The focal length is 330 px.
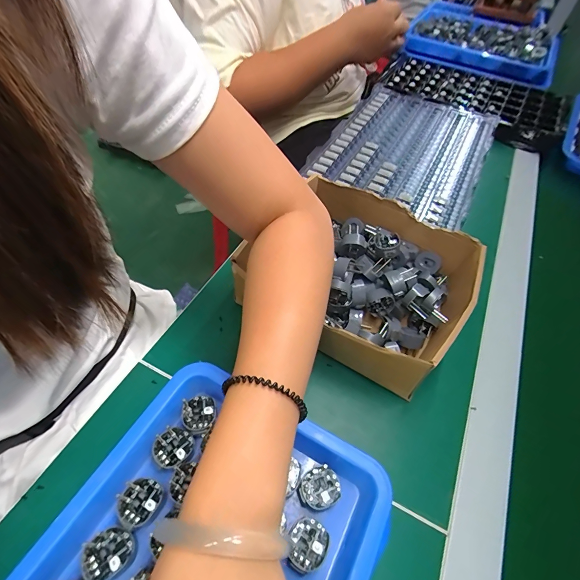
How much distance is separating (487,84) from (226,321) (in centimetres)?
73.4

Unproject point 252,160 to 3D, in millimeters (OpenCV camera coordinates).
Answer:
(-25, -87, 225)

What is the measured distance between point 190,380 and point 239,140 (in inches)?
6.99

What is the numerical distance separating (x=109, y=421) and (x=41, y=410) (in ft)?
0.164

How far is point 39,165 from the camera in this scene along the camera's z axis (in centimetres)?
14.0

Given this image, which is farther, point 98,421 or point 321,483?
point 98,421

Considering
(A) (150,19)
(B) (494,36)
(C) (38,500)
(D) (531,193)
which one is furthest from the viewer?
(B) (494,36)

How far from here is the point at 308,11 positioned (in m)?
0.599

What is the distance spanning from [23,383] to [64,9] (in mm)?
231

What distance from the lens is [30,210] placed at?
147 mm

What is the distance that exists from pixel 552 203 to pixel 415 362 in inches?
26.18

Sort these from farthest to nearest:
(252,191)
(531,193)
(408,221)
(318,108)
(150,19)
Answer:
(318,108), (531,193), (408,221), (252,191), (150,19)

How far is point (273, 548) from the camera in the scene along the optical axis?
157 mm

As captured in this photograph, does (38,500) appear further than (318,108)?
No

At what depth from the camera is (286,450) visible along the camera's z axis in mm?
183

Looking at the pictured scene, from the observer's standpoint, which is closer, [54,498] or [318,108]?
[54,498]

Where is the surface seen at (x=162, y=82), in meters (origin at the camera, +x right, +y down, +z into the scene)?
(-0.064, -0.105, 0.169)

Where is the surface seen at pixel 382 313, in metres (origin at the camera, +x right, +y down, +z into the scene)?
(0.095, 0.024, 0.346)

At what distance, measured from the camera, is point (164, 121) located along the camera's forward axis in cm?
18.1

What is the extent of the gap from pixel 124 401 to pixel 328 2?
717 mm

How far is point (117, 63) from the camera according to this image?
157 mm

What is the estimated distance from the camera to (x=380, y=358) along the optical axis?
27.7cm

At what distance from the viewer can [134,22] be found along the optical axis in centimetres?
15.3
